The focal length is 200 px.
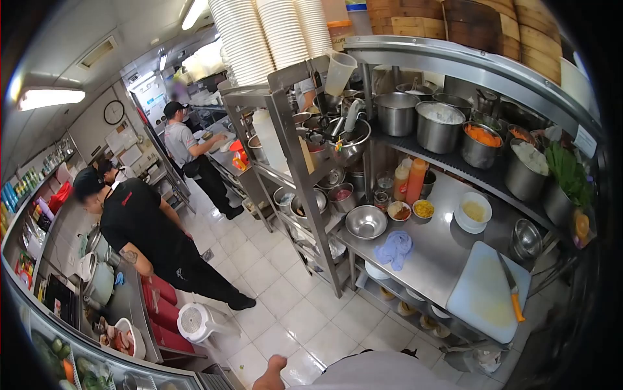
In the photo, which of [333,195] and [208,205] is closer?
[333,195]

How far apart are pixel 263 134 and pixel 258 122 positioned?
0.151 feet

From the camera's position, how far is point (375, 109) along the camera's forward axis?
610mm

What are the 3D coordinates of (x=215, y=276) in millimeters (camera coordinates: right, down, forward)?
(-684, 620, 1362)

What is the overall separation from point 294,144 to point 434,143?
1.328 ft

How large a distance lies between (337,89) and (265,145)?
30.8 cm

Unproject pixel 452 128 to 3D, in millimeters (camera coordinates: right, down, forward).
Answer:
(410, -187, 419)

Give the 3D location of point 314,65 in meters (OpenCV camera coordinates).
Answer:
(0.026, -0.340, 0.444)

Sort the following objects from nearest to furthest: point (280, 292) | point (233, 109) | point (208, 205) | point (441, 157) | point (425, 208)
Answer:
point (441, 157) → point (233, 109) → point (425, 208) → point (280, 292) → point (208, 205)

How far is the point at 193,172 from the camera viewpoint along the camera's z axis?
173.2cm

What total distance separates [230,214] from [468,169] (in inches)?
93.71

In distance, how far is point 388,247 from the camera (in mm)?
746

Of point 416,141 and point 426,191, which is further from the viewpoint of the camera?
point 426,191

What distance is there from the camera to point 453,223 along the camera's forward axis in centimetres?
73.3

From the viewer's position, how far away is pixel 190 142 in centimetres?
155.5

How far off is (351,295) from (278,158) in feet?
4.087

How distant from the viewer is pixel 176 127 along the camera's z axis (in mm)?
1519

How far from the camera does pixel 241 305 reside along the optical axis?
1.516m

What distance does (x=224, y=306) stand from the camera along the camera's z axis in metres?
1.525

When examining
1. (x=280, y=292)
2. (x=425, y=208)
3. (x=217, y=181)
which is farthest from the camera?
(x=217, y=181)

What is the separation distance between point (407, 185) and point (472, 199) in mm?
388

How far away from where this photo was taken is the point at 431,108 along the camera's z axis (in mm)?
495

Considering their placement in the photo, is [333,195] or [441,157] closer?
[441,157]
